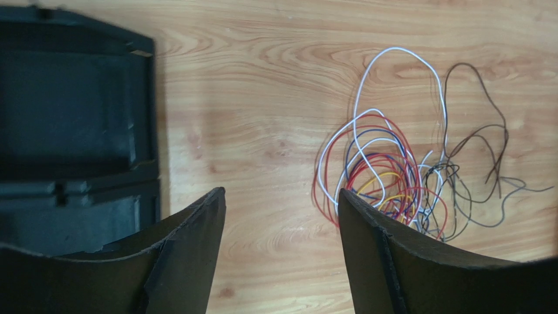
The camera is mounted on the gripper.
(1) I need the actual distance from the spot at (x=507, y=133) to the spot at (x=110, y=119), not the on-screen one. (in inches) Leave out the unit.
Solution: 18.9
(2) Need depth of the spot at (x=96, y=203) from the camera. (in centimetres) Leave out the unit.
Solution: 20.3
